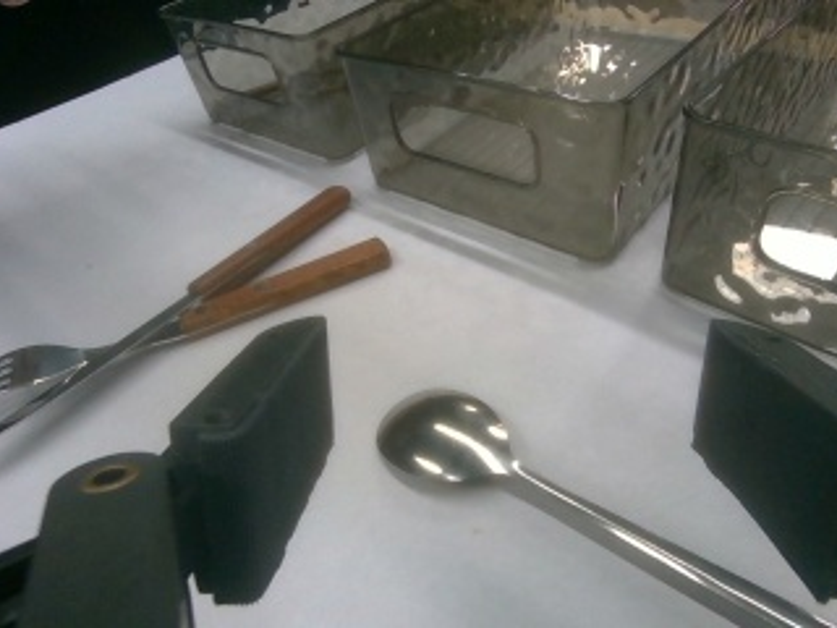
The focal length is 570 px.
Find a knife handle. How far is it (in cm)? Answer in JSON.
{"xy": [241, 268], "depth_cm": 27.3}
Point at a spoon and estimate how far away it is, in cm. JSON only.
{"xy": [440, 433], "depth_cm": 20.3}
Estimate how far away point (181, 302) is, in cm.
25.8
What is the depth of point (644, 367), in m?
0.214
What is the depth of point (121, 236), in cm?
32.5
